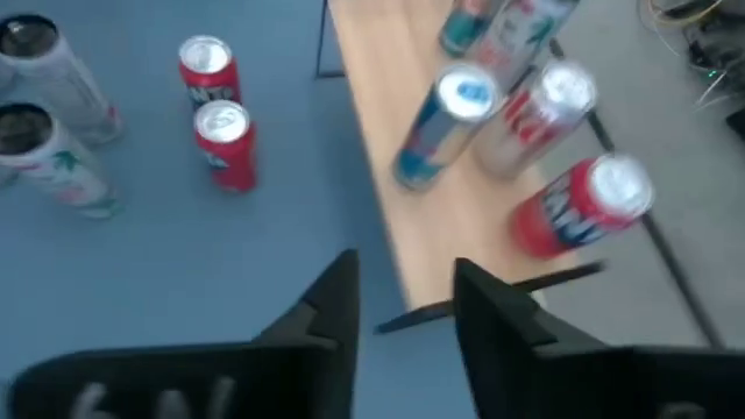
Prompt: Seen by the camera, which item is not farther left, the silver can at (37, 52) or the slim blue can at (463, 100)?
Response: the slim blue can

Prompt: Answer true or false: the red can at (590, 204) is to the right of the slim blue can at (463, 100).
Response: true

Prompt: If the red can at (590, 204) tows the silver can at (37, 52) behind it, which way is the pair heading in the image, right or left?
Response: right

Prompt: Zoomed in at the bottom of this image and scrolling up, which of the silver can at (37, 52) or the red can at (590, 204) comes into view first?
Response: the red can

